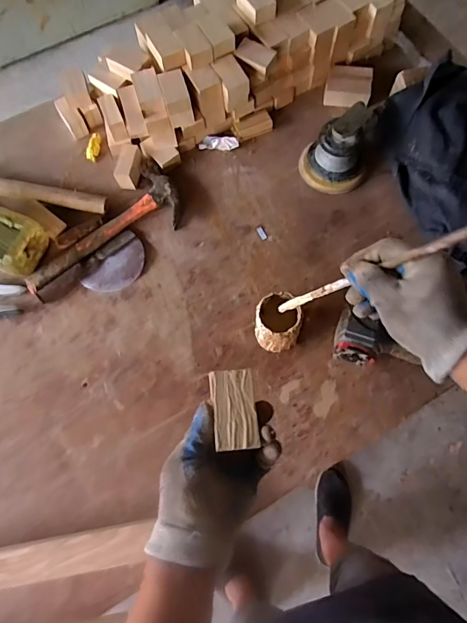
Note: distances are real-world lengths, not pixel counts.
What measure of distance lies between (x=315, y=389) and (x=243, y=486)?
0.784ft

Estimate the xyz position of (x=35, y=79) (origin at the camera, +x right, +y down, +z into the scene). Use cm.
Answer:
(-83.2, -97.5, 175.7)

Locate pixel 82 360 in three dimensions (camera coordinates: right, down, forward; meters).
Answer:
(-0.236, 0.077, 0.653)

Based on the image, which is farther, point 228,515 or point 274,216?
point 274,216

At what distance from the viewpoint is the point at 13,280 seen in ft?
2.286

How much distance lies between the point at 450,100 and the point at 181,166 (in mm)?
462

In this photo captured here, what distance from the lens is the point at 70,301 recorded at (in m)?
0.677

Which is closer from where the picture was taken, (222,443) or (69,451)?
(222,443)

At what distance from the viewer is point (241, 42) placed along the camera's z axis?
0.708m

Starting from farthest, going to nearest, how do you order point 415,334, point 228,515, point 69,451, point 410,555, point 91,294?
point 410,555, point 91,294, point 69,451, point 228,515, point 415,334

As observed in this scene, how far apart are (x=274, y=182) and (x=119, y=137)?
0.926 ft

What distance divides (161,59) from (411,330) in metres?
0.582

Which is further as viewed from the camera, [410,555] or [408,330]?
[410,555]

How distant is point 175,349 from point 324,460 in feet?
0.904

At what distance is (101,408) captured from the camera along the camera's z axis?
0.628 metres

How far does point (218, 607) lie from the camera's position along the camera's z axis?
3.651ft

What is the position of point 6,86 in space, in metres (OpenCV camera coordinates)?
(-0.941, -0.934, 1.737)

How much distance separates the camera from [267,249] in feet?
2.299

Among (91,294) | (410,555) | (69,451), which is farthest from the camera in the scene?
(410,555)

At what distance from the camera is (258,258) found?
69.8cm

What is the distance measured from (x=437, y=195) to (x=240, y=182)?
32.5cm

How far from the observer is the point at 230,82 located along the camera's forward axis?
67.6 cm

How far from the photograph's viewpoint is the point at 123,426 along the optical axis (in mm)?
619
